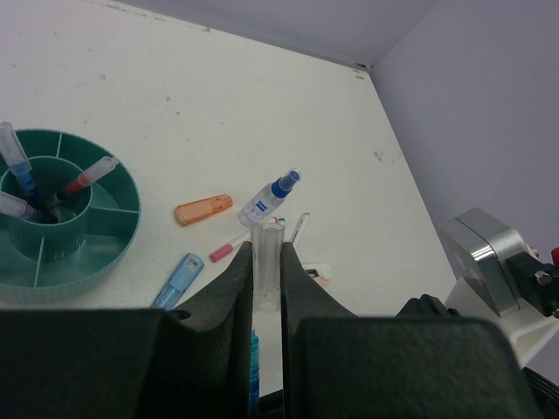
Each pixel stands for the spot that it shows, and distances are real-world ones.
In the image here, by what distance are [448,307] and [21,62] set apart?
0.535 m

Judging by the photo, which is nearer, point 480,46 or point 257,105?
point 257,105

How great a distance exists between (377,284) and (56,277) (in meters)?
0.465

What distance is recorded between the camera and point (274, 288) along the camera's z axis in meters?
0.148

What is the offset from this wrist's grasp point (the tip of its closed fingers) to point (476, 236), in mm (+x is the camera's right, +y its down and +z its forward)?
(97, -13, 9)

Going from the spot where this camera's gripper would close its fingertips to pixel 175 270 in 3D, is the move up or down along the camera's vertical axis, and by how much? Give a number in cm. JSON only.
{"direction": "down", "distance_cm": 4.5}

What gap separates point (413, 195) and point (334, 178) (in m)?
0.227

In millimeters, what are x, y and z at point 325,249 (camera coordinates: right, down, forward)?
(66, 60, 555)

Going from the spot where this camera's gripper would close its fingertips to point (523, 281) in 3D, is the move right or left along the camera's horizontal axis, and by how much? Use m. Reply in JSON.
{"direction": "right", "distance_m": 0.110}

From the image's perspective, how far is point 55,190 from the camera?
0.975 feet

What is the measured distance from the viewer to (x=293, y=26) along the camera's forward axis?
73.0 cm

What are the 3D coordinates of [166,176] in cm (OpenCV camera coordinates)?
(-16.0, -4.8, 45.9)

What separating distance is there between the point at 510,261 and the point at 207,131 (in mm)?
464

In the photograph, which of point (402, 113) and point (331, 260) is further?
point (402, 113)

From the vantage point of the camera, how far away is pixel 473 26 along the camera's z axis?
713mm

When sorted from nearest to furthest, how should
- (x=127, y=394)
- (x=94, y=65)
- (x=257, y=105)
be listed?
(x=127, y=394) < (x=94, y=65) < (x=257, y=105)

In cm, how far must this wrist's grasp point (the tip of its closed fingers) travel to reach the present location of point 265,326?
32.3

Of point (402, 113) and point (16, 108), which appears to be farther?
point (402, 113)

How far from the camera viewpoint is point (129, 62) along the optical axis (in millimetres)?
503

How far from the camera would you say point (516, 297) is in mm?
151

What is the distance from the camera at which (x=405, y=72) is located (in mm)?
848

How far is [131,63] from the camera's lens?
0.504 m

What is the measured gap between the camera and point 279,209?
53.9 centimetres

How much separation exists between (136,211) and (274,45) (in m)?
0.538

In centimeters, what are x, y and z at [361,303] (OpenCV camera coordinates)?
(12.3, 14.7, 54.9)

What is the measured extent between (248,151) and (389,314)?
0.359 meters

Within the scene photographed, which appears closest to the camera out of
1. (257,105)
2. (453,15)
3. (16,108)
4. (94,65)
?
(16,108)
